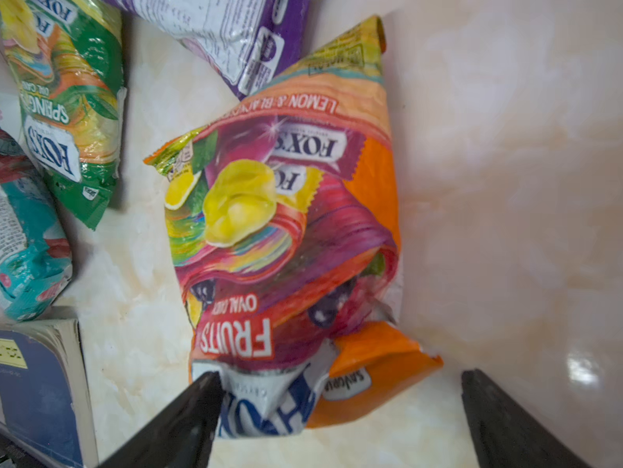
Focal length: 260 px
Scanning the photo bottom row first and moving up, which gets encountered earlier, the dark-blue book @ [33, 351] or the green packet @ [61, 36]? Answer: the dark-blue book
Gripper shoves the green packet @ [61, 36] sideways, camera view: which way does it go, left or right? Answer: left
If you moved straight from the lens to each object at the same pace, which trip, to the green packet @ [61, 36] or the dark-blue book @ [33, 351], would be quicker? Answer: the green packet
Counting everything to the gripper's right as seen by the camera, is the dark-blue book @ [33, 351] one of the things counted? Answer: no
